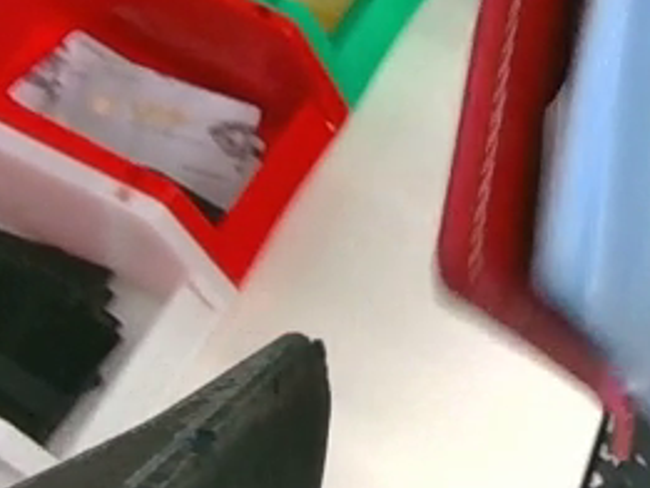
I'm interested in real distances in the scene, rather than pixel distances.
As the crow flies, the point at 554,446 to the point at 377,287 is 126 mm.
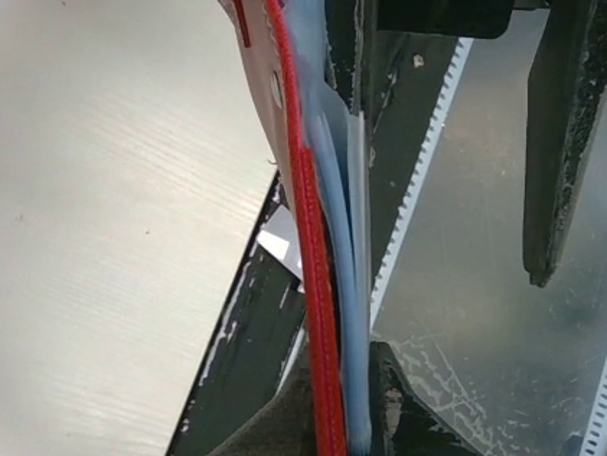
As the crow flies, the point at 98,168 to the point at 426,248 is 281 mm.
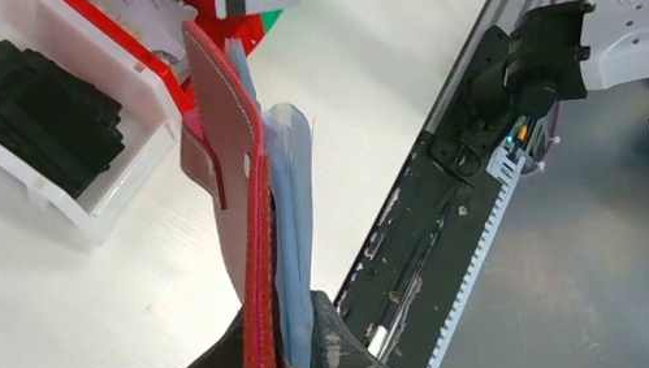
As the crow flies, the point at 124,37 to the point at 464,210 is 383 mm.
